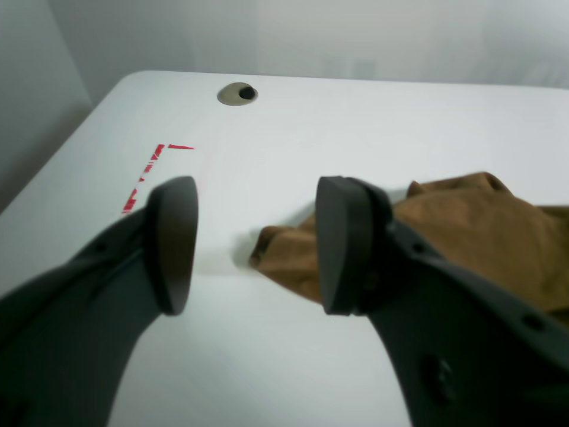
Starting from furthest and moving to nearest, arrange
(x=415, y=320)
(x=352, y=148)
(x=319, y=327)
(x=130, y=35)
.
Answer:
(x=130, y=35) → (x=352, y=148) → (x=319, y=327) → (x=415, y=320)

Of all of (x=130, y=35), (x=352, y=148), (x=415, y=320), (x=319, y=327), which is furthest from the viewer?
(x=130, y=35)

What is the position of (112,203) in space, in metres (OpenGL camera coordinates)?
(-0.210, 0.012, -0.380)

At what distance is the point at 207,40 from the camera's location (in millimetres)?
647

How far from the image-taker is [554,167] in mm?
406

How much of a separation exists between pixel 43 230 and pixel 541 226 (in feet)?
1.639

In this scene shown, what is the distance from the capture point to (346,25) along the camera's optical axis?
23.86 inches

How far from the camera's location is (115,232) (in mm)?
84

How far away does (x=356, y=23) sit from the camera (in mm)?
603

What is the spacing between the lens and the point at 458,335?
65 millimetres

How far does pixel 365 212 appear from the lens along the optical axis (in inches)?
3.45

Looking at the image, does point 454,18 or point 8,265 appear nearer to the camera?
point 8,265

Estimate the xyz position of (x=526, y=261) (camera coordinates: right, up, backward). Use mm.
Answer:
(198, -40, -275)

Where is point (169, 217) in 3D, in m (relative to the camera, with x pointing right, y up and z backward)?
(-0.035, -0.001, -0.095)

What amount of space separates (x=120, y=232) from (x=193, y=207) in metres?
0.036

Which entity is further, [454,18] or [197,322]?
[454,18]

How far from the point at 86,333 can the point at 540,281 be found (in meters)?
0.323

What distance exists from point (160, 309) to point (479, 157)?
0.444 meters

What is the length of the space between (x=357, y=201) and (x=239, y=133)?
414 mm

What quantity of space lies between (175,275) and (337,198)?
0.181ft

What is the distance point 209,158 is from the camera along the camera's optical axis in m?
0.437

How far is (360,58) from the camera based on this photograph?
64.6 centimetres

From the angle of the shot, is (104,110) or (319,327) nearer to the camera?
(319,327)
